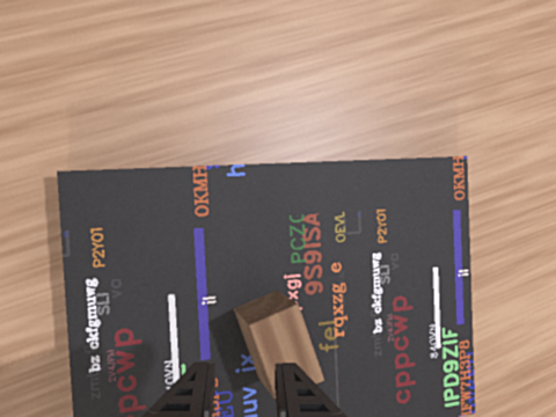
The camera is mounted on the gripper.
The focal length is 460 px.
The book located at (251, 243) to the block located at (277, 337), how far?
The distance is about 5.1 cm.
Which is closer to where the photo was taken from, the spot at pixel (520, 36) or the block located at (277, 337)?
I'd say the block located at (277, 337).
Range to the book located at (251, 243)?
About 23.5 cm.
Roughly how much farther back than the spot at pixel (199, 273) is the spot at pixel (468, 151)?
The gap is 6.9 cm.
